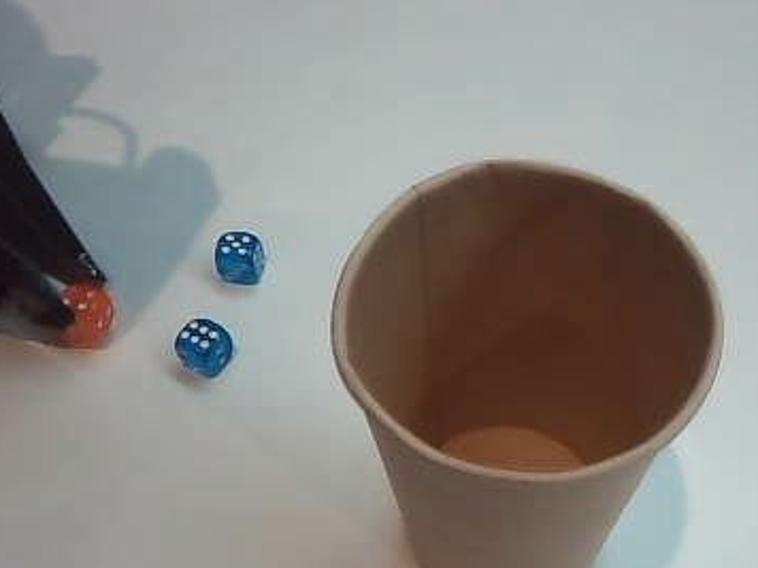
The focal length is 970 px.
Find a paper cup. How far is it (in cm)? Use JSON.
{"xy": [526, 322], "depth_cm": 24.0}
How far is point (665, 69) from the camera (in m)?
0.371
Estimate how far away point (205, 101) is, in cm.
34.8
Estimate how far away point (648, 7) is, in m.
0.391
